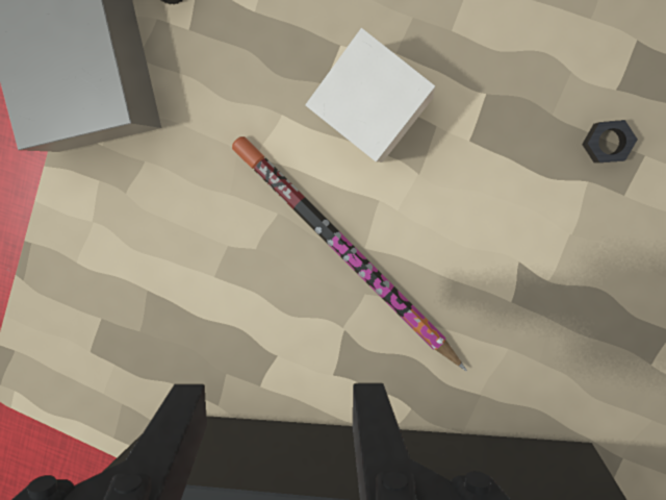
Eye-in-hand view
estimated 3D distance, the nut seen at (622, 147) to the block seen at (372, 96): 10.3 centimeters
the pencil seen at (344, 248)/the block seen at (372, 96) closer to camera: the block
the spot at (641, 484) distance from viewpoint: 24.1 centimeters
far object the spot at (286, 211) vs the nut seen at (622, 147): the spot at (286, 211)
the spot at (485, 181) camera range: 23.2 centimeters
direct distance the spot at (641, 484)–the pencil seen at (344, 248): 16.8 centimeters
measured depth of the spot at (662, 88): 21.6 centimeters
